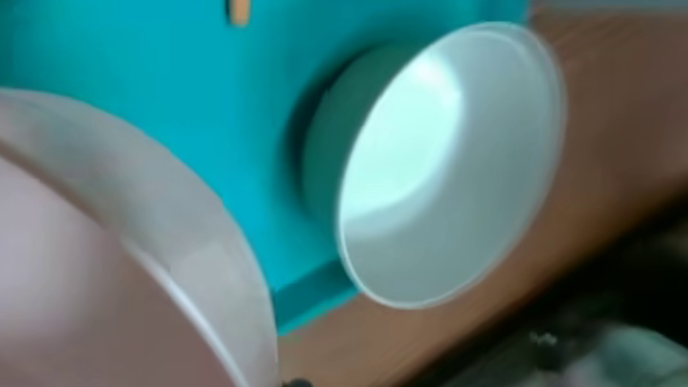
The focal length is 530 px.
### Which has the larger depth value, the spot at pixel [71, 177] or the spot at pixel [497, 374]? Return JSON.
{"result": "spot at pixel [497, 374]"}

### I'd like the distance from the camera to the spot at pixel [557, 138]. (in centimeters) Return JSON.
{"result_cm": 33.6}

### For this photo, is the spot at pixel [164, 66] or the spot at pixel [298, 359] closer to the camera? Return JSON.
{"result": "spot at pixel [164, 66]"}

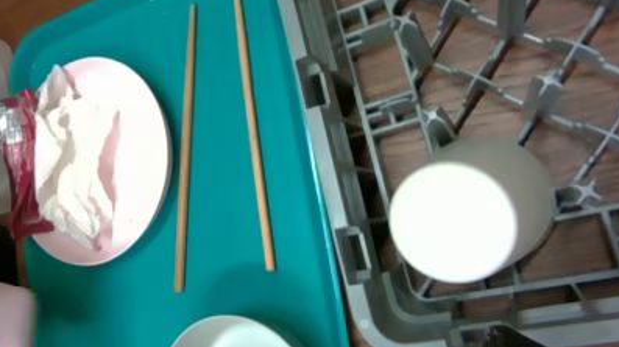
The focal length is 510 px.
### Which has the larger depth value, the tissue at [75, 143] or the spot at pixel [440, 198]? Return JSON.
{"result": "tissue at [75, 143]"}

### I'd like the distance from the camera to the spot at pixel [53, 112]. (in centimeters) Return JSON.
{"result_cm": 42.4}

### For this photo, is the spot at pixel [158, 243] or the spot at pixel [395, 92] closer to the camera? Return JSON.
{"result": "spot at pixel [395, 92]"}

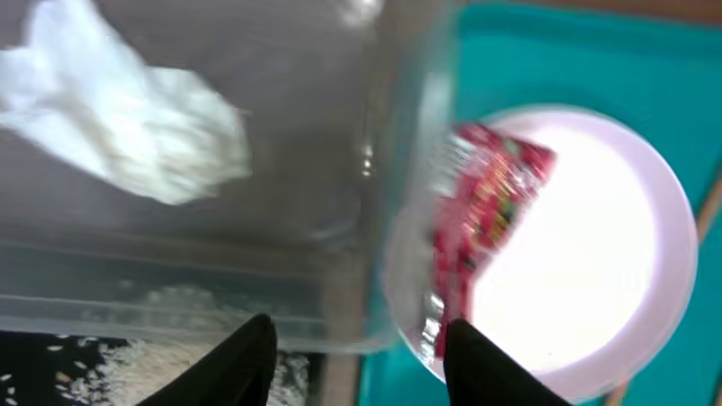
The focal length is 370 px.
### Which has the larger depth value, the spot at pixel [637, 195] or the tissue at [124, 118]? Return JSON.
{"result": "spot at pixel [637, 195]"}

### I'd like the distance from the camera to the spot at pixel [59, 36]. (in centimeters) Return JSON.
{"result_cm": 18.5}

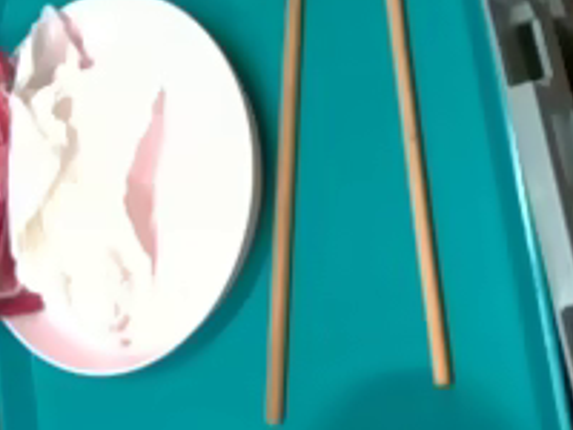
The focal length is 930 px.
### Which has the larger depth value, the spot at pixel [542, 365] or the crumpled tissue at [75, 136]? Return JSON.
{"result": "crumpled tissue at [75, 136]"}

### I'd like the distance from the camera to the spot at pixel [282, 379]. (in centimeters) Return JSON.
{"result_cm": 42.1}

